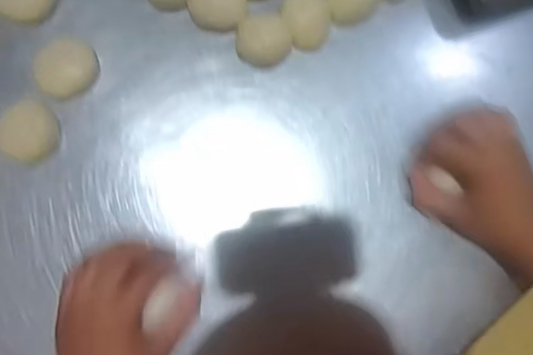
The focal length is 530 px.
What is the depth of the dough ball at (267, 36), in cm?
45.4
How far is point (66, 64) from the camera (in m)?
0.430
